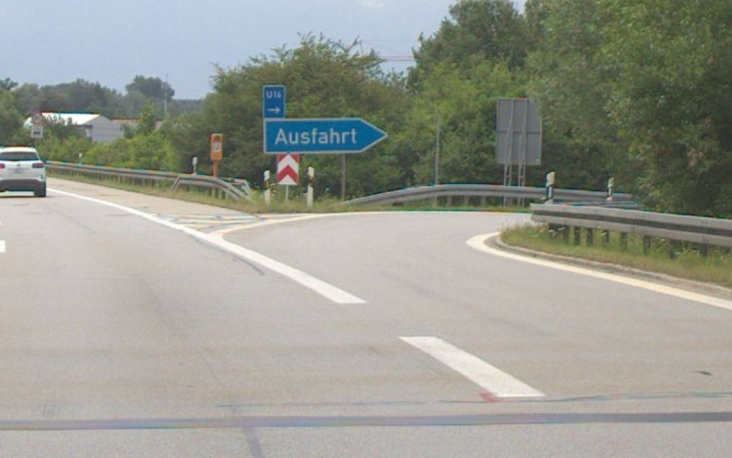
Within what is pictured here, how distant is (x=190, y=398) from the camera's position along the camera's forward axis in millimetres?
19975

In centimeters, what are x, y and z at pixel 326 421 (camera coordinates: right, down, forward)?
(-23, 112, 1827)

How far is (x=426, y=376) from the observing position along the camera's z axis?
71.0 ft

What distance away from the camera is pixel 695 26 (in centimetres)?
5210

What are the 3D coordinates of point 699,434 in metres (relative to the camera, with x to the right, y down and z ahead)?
(1.85, 1.13, 17.43)

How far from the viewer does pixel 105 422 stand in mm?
18367

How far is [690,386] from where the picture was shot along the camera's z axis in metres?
20.6

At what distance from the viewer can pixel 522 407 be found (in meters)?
19.5

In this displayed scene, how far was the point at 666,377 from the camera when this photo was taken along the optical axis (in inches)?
844

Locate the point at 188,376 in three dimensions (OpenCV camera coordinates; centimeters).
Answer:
(-123, 102, 2172)

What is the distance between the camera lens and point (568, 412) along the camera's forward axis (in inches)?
743

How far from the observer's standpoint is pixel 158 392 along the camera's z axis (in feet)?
67.8
